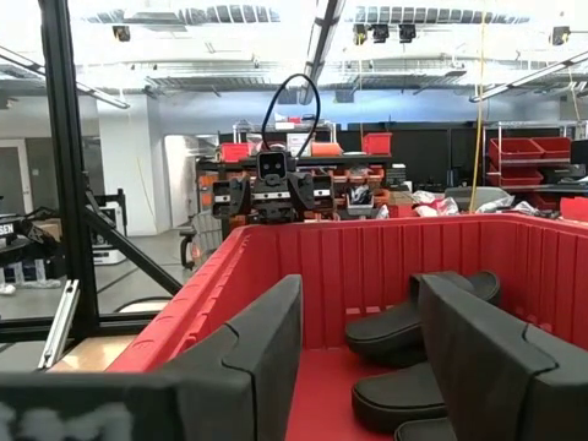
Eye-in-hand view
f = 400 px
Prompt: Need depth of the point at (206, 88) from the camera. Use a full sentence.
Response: The range from the camera to the point at (206, 88) is 579 cm.

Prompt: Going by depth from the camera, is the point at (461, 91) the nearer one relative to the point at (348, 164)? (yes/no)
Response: No.

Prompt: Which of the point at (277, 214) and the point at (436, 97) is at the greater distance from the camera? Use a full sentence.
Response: Of the point at (277, 214) and the point at (436, 97), the camera is farther from the point at (436, 97).

